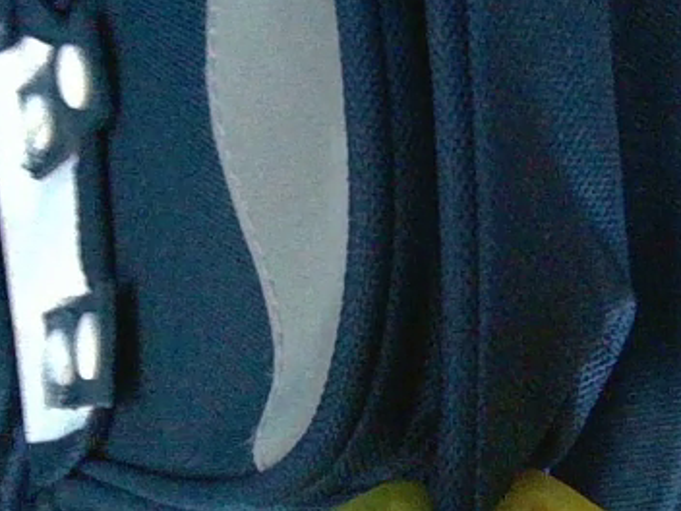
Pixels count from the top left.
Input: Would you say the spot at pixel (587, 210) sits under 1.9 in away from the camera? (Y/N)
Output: N.
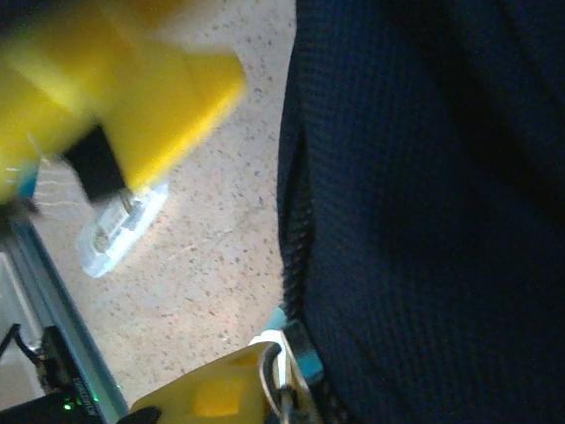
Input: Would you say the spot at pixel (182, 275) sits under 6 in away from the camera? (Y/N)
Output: N.
